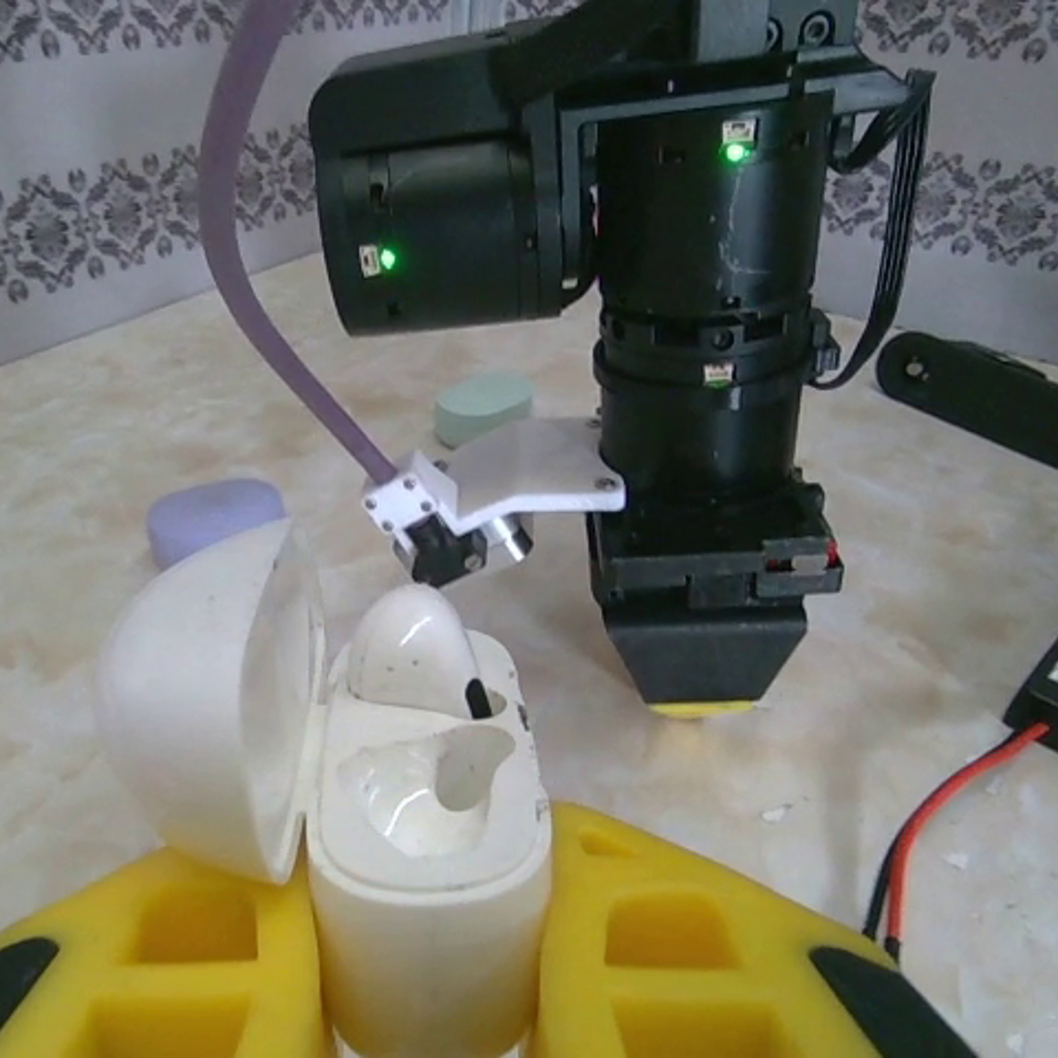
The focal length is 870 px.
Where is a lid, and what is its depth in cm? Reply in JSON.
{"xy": [214, 655], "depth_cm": 7.0}
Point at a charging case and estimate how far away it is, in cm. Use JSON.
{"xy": [397, 754], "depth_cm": 7.8}
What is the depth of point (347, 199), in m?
0.209
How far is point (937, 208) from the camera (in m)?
0.661
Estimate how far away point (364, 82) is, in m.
0.198
